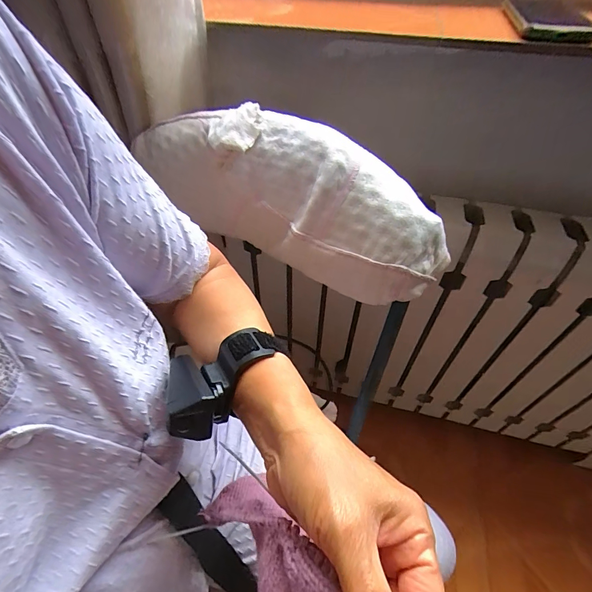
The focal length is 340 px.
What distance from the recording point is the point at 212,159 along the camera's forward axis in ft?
1.35

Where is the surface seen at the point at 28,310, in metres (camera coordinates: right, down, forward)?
(-0.138, 0.007, 0.175)

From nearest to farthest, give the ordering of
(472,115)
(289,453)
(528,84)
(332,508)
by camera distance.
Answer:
(332,508)
(289,453)
(528,84)
(472,115)

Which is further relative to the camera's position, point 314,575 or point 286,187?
point 286,187

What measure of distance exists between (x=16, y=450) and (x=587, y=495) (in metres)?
1.15

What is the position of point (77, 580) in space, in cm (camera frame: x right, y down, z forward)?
(-14.6, 18.9, 22.7)

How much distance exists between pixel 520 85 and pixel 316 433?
1.874 ft

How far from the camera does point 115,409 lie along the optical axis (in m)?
0.23

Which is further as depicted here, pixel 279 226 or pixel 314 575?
pixel 279 226

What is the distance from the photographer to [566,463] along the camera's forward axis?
87.0cm

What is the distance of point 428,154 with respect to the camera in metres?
0.71

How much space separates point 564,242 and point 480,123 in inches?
9.69

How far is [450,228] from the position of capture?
531 millimetres

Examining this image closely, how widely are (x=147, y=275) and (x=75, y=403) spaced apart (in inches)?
4.06

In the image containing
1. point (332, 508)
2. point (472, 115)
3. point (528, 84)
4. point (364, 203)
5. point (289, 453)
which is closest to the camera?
point (332, 508)

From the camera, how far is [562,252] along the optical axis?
1.875 ft

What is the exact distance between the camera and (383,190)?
0.35m

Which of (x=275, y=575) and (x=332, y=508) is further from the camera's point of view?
(x=275, y=575)

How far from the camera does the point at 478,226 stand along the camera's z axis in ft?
1.68

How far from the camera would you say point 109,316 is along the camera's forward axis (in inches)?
9.03

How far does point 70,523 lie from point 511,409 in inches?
34.91

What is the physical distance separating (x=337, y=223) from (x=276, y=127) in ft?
0.45

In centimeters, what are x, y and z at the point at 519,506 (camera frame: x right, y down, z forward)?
(54.5, 51.3, 83.1)
